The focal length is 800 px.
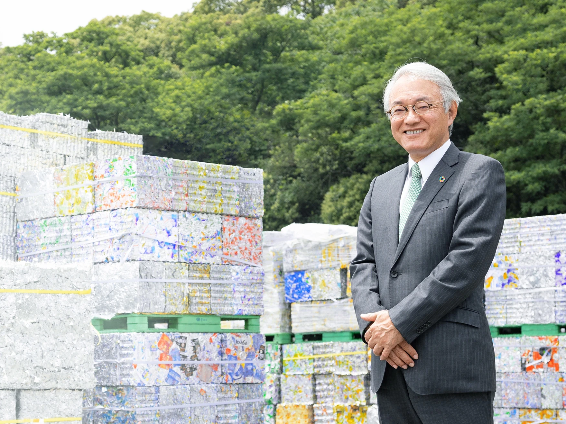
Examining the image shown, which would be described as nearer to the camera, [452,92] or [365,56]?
[452,92]

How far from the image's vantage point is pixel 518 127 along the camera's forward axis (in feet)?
73.0

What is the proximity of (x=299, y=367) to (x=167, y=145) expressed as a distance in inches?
996

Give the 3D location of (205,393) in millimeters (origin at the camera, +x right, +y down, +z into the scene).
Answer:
(-583, 1362, 6010)

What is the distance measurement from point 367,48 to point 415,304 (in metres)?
25.3

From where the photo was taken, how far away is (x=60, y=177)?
6.38m

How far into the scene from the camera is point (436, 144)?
308 cm

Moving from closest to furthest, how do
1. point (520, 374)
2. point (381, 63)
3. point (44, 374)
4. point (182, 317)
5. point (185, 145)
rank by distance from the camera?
point (44, 374), point (182, 317), point (520, 374), point (381, 63), point (185, 145)

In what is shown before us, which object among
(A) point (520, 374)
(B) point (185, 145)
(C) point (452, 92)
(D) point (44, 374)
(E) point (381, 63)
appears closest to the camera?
(C) point (452, 92)

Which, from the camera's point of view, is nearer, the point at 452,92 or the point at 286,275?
the point at 452,92

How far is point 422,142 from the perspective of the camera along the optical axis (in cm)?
306

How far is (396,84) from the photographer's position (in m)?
3.12

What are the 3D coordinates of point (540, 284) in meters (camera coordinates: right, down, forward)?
(2.39, 0.67, 7.49)

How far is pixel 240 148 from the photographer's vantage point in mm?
31573

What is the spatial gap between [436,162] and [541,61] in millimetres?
20684

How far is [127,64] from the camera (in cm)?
3545

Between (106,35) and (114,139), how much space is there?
28.8m

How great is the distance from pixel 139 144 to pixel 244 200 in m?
1.81

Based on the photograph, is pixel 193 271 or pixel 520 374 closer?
pixel 193 271

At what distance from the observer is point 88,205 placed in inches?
241

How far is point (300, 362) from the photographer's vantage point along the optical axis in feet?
27.1

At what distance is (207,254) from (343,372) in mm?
2482

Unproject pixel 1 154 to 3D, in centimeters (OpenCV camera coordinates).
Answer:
(-236, -48, 672)
